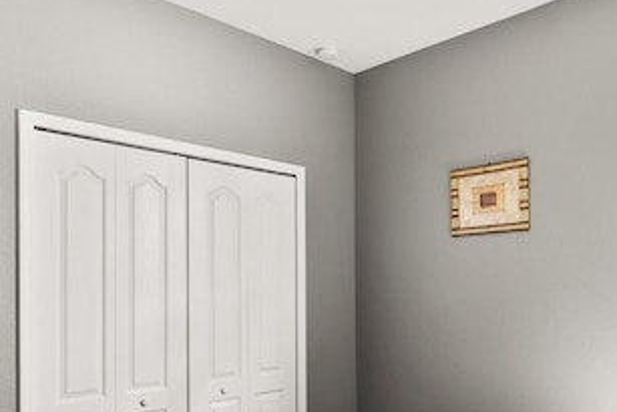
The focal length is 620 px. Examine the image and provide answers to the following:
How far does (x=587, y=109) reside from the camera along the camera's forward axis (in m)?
3.05

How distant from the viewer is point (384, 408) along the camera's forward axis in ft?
12.8

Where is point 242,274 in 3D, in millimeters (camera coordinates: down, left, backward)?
(399, 366, -3574)

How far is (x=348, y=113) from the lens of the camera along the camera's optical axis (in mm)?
4340

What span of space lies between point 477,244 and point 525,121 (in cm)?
72

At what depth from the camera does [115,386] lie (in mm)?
2988

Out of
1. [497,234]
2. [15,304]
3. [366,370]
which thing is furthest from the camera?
[366,370]

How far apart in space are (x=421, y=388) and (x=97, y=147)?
2.25 meters

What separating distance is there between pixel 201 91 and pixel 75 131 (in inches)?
30.5

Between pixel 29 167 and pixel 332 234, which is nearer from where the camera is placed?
pixel 29 167

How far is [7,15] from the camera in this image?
2.91 m

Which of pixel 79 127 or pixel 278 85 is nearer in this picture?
pixel 79 127

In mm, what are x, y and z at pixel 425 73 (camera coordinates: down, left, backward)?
(-797, -727, -3907)

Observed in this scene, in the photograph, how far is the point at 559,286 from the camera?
3.07 metres

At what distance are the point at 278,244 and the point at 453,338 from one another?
1.19m

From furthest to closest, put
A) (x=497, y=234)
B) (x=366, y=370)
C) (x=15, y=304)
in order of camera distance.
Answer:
1. (x=366, y=370)
2. (x=497, y=234)
3. (x=15, y=304)

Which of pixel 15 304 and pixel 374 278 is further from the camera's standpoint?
pixel 374 278

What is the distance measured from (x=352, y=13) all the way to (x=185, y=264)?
1.60m

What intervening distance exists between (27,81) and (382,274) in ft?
7.36

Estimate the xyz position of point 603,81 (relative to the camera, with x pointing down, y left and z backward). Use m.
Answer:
(-0.60, -1.44, -3.01)

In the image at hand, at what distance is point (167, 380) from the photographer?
319 centimetres

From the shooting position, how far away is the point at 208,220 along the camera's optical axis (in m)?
3.45

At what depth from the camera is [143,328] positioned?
3120 mm
